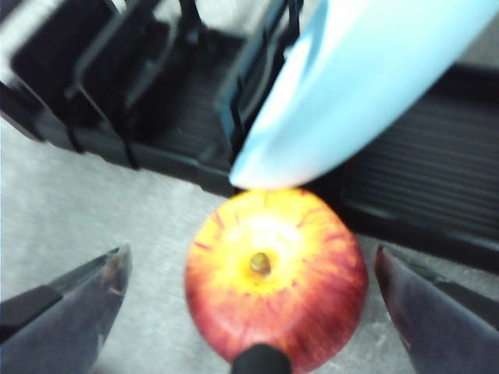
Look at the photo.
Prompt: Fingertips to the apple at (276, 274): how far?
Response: 1.9 centimeters.

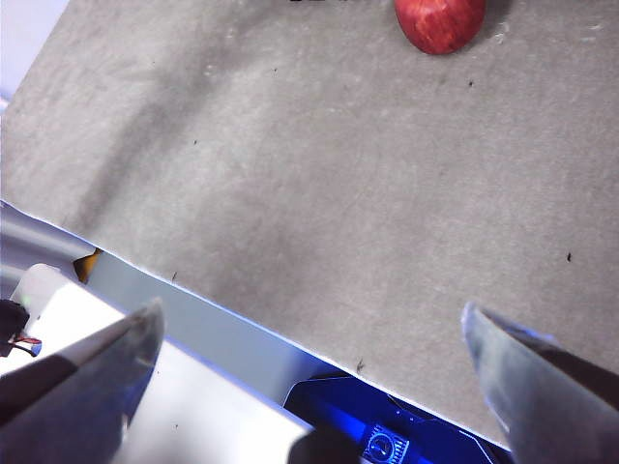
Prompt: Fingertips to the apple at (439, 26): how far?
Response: 29.4 centimeters.

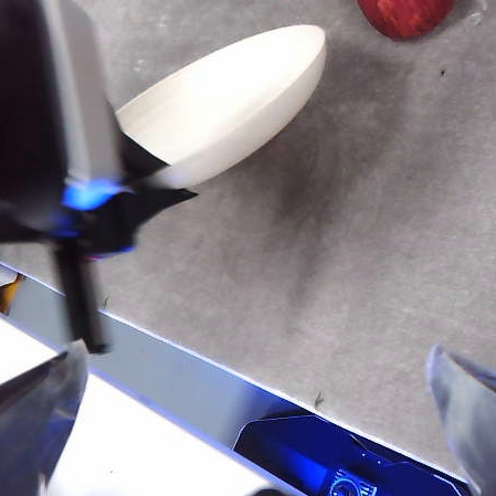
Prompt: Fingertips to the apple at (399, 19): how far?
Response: 30.1 centimeters.

